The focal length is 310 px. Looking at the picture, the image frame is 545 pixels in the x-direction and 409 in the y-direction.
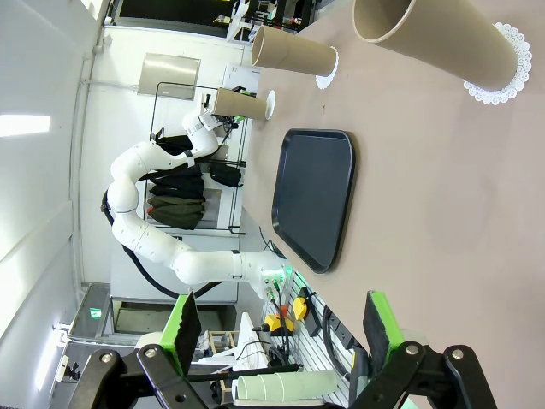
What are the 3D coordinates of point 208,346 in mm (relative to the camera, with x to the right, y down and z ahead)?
(-750, 1642, 3292)

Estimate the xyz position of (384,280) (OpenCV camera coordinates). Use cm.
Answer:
(15.6, 10.4, 40.3)

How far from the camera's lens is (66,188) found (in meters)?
3.413

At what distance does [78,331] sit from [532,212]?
5239 mm

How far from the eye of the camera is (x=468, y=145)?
28.4 centimetres

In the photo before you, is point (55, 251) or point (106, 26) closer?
point (55, 251)

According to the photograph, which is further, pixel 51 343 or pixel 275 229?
pixel 51 343

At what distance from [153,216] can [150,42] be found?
2.465 meters

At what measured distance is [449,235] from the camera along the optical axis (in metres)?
0.304

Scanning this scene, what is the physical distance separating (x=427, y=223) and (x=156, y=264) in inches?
175.41

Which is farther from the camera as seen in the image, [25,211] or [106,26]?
[106,26]

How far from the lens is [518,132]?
223mm

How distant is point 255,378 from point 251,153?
0.765 meters

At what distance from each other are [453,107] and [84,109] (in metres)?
4.490

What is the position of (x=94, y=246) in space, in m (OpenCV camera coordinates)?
(-2.734, 0.630, 4.185)

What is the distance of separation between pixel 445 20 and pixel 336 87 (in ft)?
1.350

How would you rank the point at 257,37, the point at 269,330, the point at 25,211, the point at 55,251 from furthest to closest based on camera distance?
the point at 55,251, the point at 25,211, the point at 269,330, the point at 257,37

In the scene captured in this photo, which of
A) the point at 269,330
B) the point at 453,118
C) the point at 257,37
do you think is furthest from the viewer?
the point at 269,330

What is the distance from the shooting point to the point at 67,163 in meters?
3.361

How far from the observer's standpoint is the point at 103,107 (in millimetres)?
3717

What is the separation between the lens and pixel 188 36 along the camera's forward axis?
3.812 meters

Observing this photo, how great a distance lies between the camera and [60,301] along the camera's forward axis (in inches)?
129.33

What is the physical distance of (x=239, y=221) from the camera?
470.2cm
